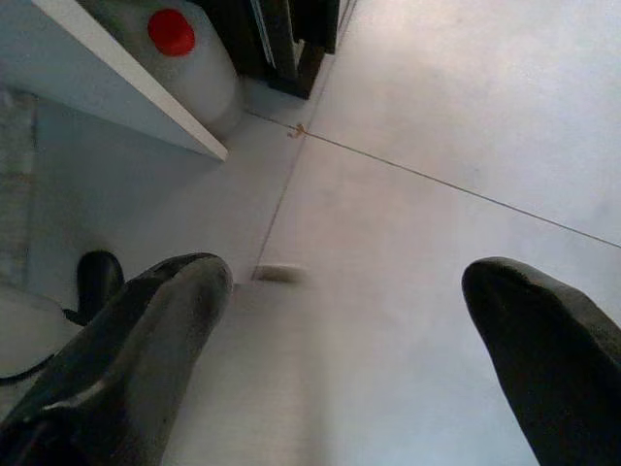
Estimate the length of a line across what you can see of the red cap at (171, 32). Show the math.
True size: about 3.7 cm
Edges: (154, 44), (187, 22)
Apparent size = sqrt((187 - 154)^2 + (44 - 22)^2) = 40 px
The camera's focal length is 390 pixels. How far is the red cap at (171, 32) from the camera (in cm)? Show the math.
Distance from the camera = focal length * true size / apparent size = 390 * 3.7 / 40 = 36.1 cm
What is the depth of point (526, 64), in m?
0.617
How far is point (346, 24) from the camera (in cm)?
62.1
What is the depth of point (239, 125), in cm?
62.1
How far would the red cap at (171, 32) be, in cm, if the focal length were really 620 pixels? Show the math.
Distance from the camera = focal length * true size / apparent size = 620 * 3.7 / 40 = 57.4 cm
